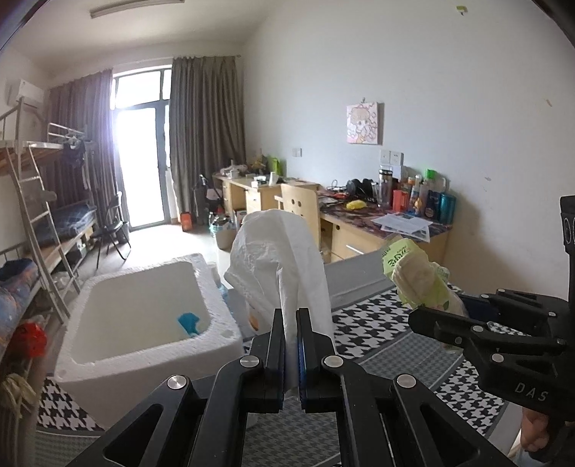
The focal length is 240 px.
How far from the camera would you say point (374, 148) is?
1.422 meters

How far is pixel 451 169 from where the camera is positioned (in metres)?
0.977

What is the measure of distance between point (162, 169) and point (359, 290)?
3644mm

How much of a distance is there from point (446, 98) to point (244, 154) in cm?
317.4

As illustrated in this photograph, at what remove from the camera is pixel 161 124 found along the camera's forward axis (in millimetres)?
3002

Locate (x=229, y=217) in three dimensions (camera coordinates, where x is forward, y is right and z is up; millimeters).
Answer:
(2746, -687, 194)

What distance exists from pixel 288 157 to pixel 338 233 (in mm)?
1621

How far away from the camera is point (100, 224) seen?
8.591ft

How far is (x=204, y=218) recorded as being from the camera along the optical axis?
3.145 m

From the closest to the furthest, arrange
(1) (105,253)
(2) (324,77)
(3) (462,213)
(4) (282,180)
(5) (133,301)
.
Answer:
(5) (133,301) < (3) (462,213) < (2) (324,77) < (4) (282,180) < (1) (105,253)

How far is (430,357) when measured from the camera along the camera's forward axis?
29.1 centimetres

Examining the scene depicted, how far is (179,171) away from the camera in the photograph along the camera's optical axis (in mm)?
3212

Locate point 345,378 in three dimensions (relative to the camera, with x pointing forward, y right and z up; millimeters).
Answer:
(67, 20, -49)

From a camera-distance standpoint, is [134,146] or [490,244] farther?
[134,146]

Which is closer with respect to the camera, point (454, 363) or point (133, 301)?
point (133, 301)

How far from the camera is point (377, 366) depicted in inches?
11.46

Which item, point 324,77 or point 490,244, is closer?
point 490,244

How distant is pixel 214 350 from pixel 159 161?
3794 millimetres

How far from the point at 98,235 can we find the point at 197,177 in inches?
67.18

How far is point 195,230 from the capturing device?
3.106 meters

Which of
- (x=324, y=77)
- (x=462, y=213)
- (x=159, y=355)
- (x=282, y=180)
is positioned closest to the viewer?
(x=159, y=355)

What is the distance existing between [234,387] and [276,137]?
9.193 ft

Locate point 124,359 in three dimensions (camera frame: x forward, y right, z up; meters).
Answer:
(0.123, -0.121, -0.089)
